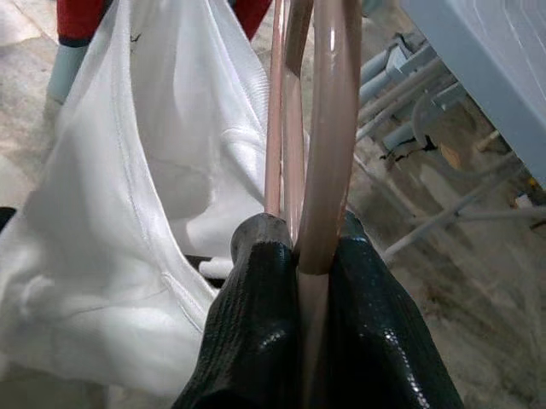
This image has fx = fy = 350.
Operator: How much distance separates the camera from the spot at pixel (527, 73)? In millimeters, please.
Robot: 450 mm
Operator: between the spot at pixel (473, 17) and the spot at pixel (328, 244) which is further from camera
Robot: The spot at pixel (473, 17)
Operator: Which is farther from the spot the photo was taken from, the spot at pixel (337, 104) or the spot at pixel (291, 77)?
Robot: The spot at pixel (291, 77)
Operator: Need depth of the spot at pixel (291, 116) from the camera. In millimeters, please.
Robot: 109 mm
